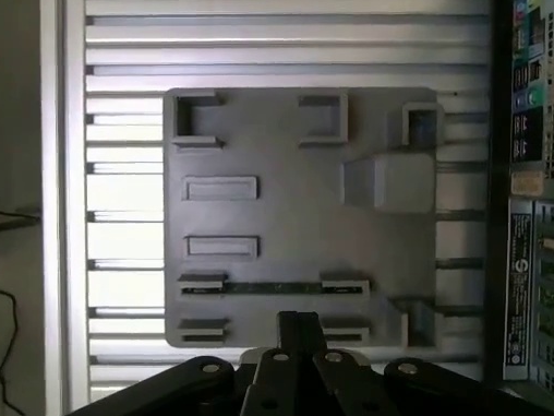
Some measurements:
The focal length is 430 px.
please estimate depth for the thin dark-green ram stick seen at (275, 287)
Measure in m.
Somewhere near 0.345 metres.
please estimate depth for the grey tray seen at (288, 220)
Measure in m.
Somewhere near 0.342 metres.
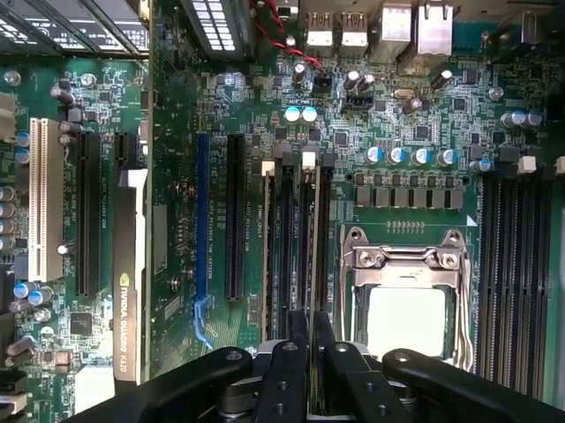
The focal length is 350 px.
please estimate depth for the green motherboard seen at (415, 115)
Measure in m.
Somewhere near 0.194 metres.
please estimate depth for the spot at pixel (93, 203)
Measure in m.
Somewhere near 0.190 metres.
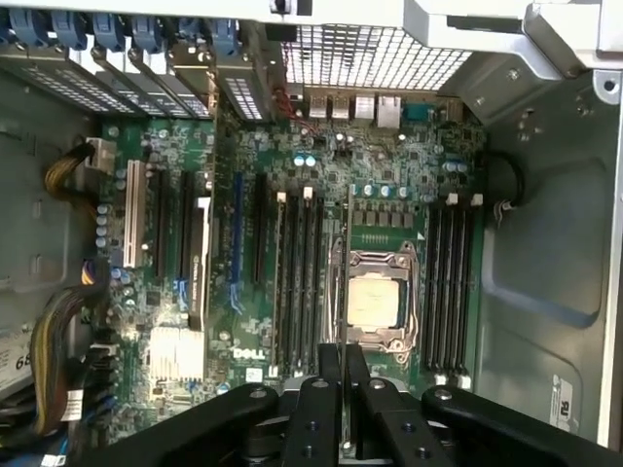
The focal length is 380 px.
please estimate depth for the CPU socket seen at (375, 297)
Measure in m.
Somewhere near 0.313 metres.
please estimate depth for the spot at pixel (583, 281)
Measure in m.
Somewhere near 0.203 metres.
